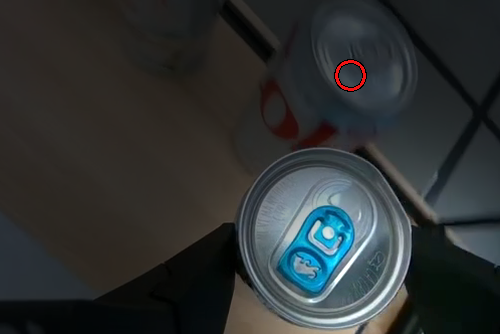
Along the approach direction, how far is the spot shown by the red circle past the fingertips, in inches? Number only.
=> 2.0
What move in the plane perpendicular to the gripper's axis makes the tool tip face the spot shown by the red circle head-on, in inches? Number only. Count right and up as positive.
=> (0.6, 2.0)
